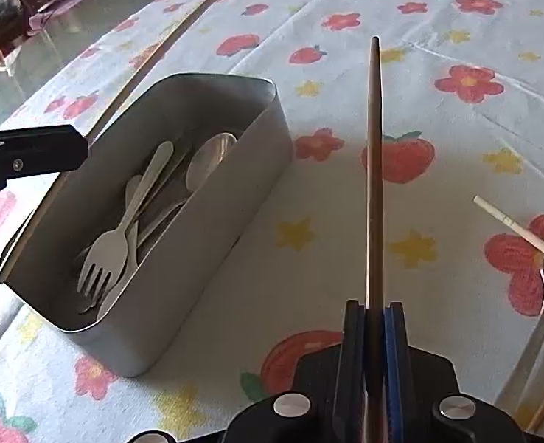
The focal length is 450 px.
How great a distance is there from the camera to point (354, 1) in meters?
0.489

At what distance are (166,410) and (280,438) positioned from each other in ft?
0.562

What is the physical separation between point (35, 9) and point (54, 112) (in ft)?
4.549

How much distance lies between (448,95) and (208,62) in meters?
0.263

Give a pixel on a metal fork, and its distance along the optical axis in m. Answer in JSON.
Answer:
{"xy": [109, 258], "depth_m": 0.278}

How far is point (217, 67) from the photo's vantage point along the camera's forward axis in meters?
0.454

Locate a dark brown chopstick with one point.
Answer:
(374, 165)

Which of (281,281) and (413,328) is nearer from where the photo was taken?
(413,328)

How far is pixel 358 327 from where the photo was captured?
0.350ft

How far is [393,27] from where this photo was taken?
1.390 ft

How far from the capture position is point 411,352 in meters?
0.096

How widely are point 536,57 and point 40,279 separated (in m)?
0.439

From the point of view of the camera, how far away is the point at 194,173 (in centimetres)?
32.3

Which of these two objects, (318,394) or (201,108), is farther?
(201,108)

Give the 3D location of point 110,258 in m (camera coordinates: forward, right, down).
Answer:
(0.278, -0.104, 0.024)

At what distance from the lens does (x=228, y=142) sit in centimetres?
31.4

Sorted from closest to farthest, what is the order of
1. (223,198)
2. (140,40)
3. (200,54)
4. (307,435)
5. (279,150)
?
1. (307,435)
2. (223,198)
3. (279,150)
4. (200,54)
5. (140,40)

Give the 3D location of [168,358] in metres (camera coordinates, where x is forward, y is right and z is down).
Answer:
(0.244, -0.061, 0.076)

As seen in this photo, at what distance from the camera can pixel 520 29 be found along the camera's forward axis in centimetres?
37.3
